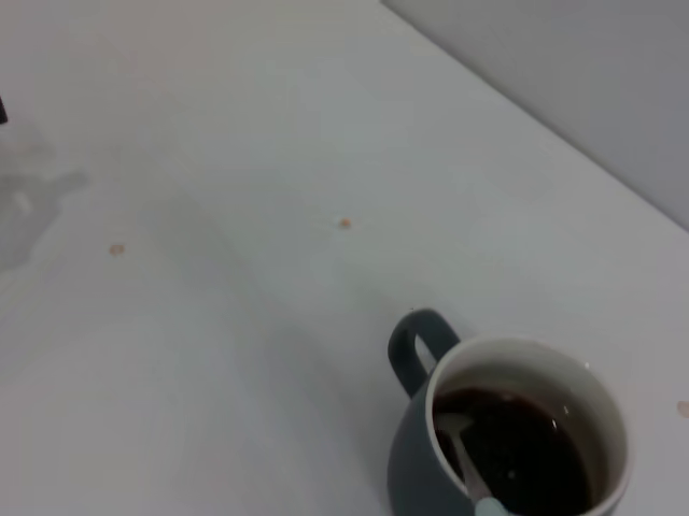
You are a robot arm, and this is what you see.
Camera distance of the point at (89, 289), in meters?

approximately 0.369 m

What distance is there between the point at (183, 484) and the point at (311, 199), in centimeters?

approximately 19.5 cm

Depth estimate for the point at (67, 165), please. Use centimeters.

approximately 42.8 cm

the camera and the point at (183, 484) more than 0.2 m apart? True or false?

true

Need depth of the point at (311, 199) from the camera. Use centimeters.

approximately 42.7 cm

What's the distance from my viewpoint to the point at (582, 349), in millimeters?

approximately 371 mm

